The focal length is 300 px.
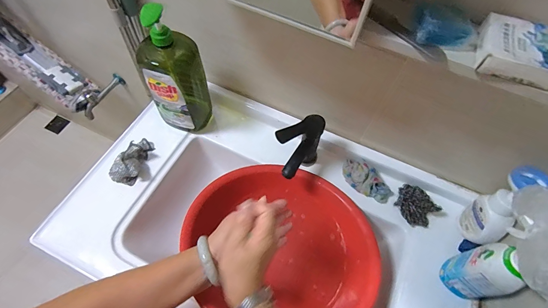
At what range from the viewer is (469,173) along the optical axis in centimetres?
61.5

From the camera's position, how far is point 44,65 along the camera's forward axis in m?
0.928

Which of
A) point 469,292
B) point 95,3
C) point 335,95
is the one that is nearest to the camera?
point 469,292

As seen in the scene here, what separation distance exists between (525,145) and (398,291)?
0.360 metres

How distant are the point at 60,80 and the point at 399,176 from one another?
1016 millimetres

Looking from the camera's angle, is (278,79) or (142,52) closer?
(142,52)

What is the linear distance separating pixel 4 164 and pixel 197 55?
1697 millimetres

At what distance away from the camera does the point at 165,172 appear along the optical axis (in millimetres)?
675

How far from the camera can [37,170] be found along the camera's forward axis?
172.9cm

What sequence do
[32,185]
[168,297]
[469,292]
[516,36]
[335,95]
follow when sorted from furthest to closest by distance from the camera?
1. [32,185]
2. [335,95]
3. [469,292]
4. [168,297]
5. [516,36]

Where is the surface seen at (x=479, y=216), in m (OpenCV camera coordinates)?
(0.386, 0.118, 0.558)

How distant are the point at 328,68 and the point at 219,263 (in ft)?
1.531

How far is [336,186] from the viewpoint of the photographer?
67.9 cm

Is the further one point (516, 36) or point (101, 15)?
point (101, 15)

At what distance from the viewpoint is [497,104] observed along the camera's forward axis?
0.562m

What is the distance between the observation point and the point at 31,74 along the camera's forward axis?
0.899 meters

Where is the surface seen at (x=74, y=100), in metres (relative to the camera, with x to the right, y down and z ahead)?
(-0.592, -0.159, 0.882)

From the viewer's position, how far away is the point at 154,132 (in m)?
0.721

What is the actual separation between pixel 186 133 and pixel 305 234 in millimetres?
365

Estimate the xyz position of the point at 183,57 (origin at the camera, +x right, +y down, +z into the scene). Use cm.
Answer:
(-16.8, -18.2, 55.7)

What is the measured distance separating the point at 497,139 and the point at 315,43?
0.407 meters

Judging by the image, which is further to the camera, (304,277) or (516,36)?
(304,277)

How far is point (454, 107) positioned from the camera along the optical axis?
59.5 centimetres
